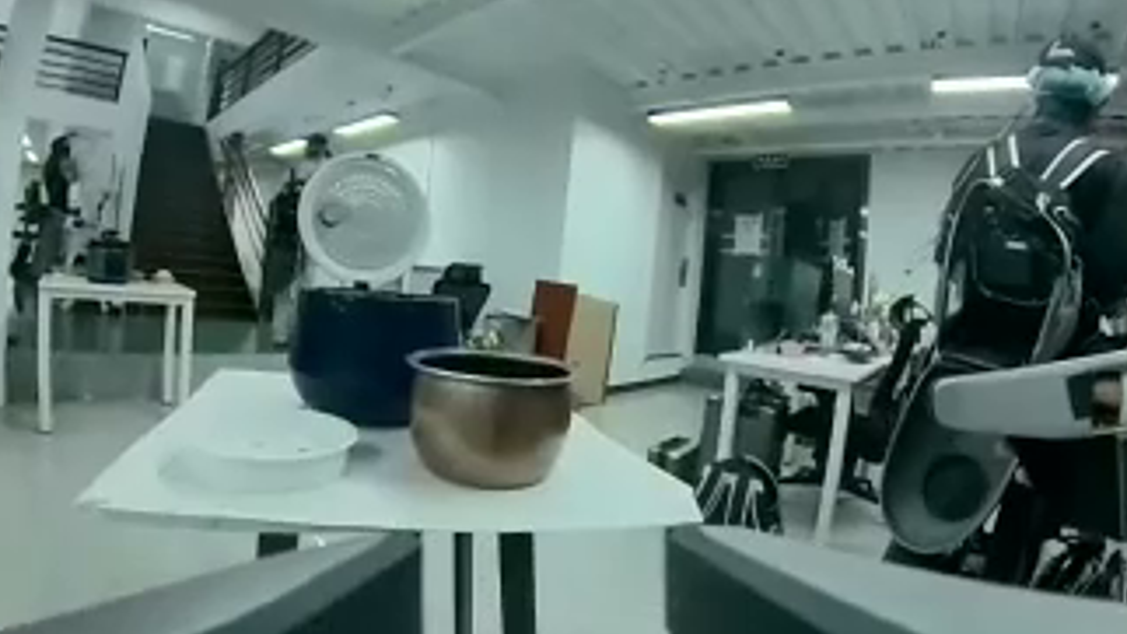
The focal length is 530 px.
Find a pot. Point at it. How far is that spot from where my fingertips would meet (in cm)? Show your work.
Where the fingertips would meet: pixel (575, 516), depth ≈ 11.0 cm
Pot: pixel (491, 418), depth ≈ 58.8 cm
Ahead = object depth − fingertip depth = 58.8 − 11.0 = 47.8 cm
Right of the fingertips ≈ -6.2 cm
Down from the fingertips ≈ 11.2 cm
Distance = √(ahead² + right² + down²) = √(47.8² + (-6.2)² + 11.2²) = 49.5 cm
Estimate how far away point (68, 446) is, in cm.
195.4
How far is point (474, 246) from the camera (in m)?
4.844
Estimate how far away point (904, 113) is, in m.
3.782
